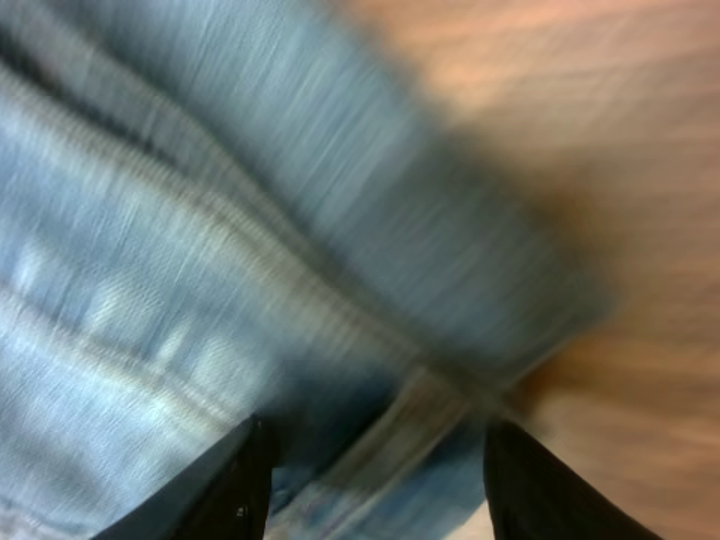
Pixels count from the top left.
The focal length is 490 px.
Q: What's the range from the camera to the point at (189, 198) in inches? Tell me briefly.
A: 4.8 in from the camera.
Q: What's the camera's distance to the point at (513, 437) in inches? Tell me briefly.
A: Looks like 3.2 in.
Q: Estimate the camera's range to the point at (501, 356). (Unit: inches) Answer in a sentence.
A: I'd estimate 4.4 in.
